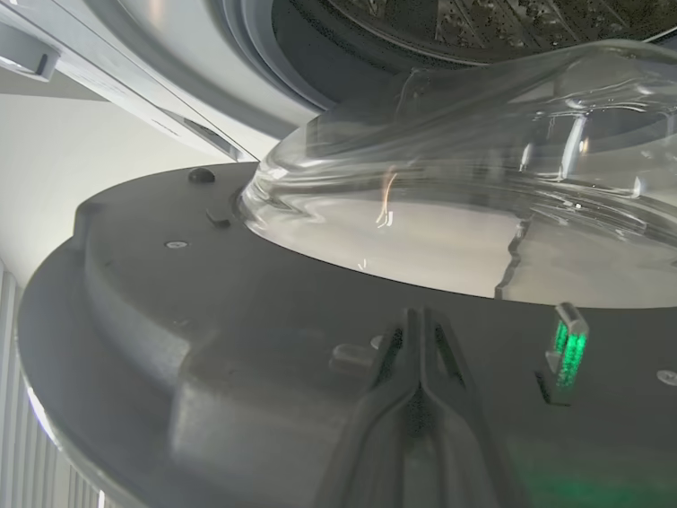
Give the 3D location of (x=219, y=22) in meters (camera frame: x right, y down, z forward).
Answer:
(-0.062, -0.121, 0.241)

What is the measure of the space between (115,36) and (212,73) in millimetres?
65

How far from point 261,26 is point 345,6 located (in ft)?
0.486

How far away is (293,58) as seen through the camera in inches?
11.57

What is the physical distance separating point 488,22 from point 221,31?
0.293 meters

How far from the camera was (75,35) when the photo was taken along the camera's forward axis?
28.2cm

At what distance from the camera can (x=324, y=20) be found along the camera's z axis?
1.088 feet

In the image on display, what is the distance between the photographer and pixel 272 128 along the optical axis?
15.97 inches

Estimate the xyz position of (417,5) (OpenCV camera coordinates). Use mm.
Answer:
(73, -234, 409)

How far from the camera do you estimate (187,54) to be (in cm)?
29.6

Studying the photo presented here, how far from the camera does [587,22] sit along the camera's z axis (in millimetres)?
380

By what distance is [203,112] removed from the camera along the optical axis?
393mm

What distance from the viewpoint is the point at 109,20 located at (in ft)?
0.822

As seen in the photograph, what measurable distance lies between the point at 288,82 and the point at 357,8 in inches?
4.43

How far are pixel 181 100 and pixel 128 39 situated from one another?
0.100 metres

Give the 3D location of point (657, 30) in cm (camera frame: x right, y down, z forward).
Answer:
(25.8, -18.3, 32.2)

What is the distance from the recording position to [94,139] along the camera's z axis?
2.116 meters
